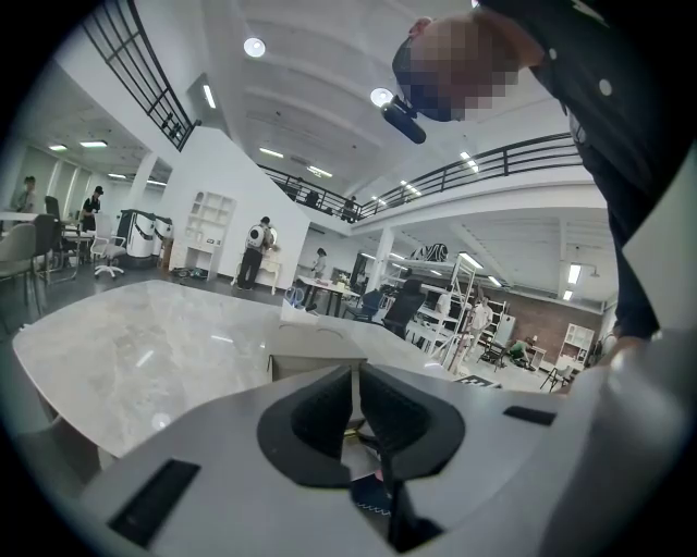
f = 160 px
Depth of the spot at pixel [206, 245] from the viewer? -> About 294.8 cm
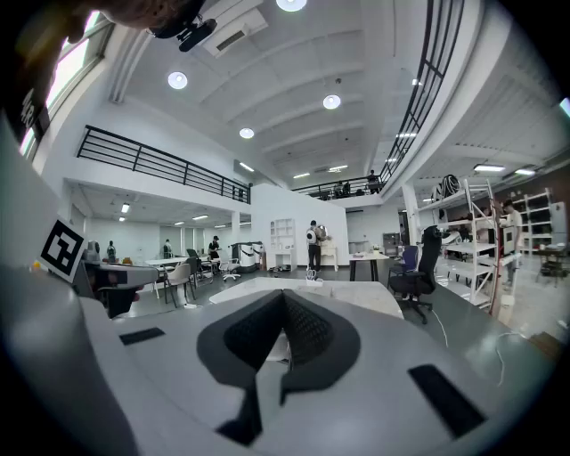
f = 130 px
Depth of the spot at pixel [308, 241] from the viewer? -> About 401.2 cm
